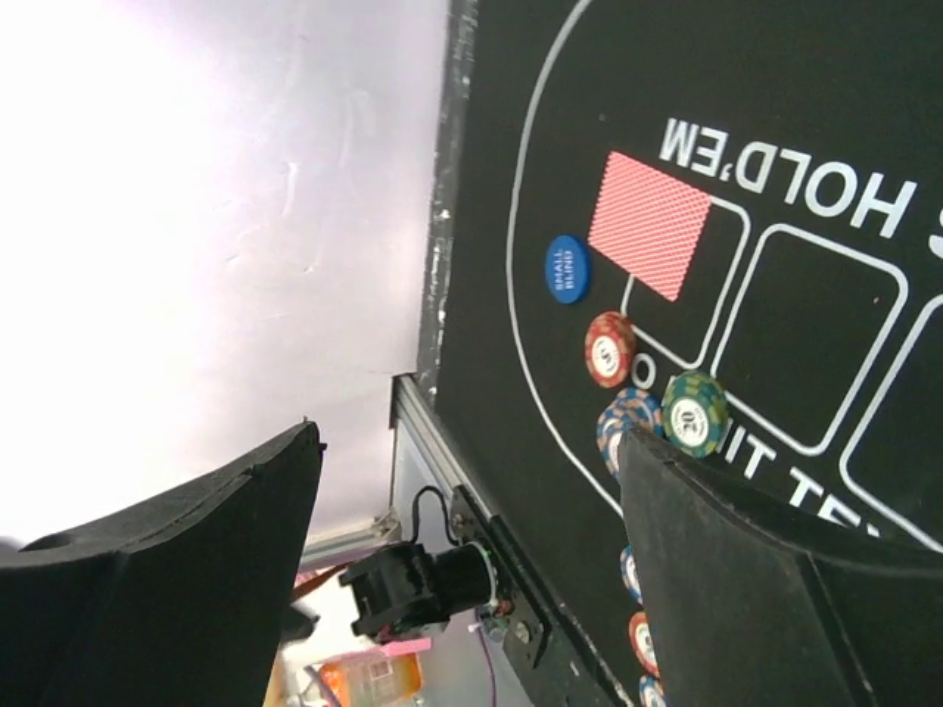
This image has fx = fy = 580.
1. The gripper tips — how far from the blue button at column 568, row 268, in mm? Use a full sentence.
The distance separating the blue button at column 568, row 268 from the fingertips is 288 mm.
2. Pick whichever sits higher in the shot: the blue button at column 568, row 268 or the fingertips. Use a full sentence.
In the shot, the blue button at column 568, row 268 appears higher than the fingertips.
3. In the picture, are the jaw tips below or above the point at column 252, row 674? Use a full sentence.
In the picture, the jaw tips are above the point at column 252, row 674.
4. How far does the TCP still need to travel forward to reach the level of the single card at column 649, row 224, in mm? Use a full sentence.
Projected onto the approach axis, the distance from the fingertips to the single card at column 649, row 224 comes to 204 mm.
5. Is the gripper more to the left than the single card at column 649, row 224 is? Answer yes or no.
yes
